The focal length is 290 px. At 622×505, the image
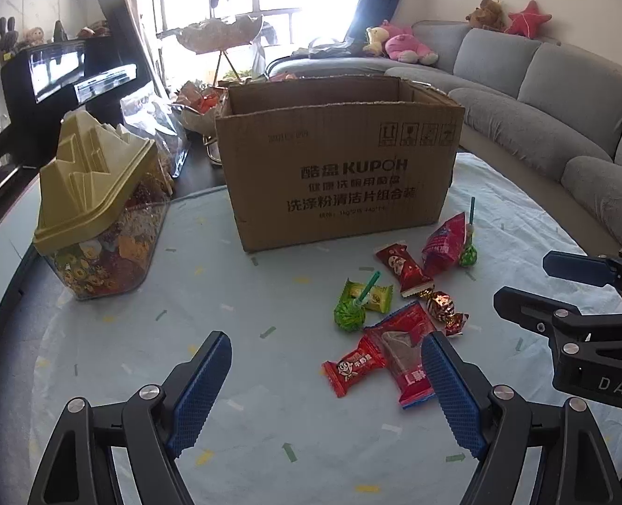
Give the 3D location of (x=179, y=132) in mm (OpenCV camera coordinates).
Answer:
(-282, -255, 528)

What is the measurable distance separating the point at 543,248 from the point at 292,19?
14.029 feet

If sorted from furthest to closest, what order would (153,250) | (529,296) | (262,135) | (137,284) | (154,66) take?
(154,66) → (153,250) → (137,284) → (262,135) → (529,296)

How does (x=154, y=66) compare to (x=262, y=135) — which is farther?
(x=154, y=66)

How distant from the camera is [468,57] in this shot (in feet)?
4.752

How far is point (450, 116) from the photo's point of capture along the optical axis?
0.734 ft

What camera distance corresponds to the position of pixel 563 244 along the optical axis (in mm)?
283

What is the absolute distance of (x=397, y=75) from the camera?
1458 millimetres

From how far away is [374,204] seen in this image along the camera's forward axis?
28.6cm

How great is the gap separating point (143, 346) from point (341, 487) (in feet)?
0.666

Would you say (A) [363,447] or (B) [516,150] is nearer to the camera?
(A) [363,447]

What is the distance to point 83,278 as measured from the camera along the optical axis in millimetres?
242

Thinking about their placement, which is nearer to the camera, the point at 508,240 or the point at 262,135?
the point at 262,135

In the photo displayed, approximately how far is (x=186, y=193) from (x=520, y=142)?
102.3 cm

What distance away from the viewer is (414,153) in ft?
0.815

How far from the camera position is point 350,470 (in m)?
0.146

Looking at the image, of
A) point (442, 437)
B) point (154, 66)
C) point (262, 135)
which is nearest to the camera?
point (442, 437)

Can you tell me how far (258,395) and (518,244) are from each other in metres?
0.333

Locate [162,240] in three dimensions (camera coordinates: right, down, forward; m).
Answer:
(-0.191, -0.016, 0.332)

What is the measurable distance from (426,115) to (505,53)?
6.058 ft

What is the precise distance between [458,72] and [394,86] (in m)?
1.889

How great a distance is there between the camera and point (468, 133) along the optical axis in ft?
3.476

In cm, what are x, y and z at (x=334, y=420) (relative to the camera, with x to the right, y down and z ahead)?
(1.5, 11.6, 17.4)
